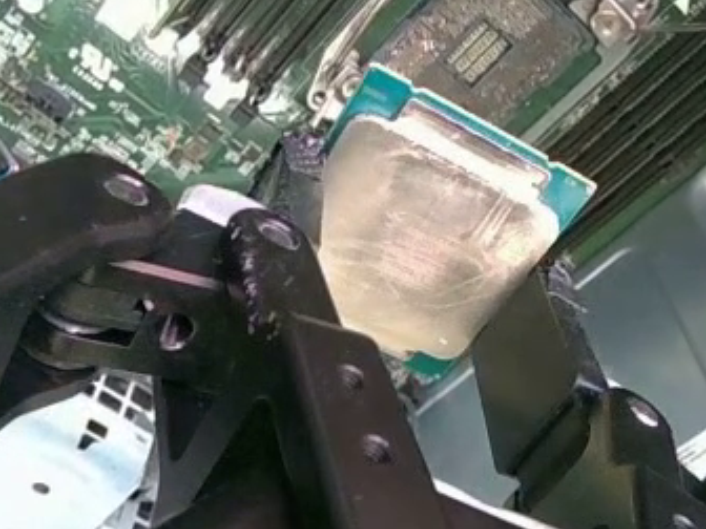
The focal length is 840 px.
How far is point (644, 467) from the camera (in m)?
0.102
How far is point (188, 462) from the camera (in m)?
0.102
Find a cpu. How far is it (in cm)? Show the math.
Position in the image: (431, 225)
Endpoints: (322, 176), (515, 284)
Apparent size = sqrt((515 - 322)**2 + (284 - 176)**2) = 221 px
Real size ~ 4.0 cm
Distance = focal length * real size / apparent size = 840 * 4.0 / 221 = 15.2 cm
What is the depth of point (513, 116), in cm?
28.6
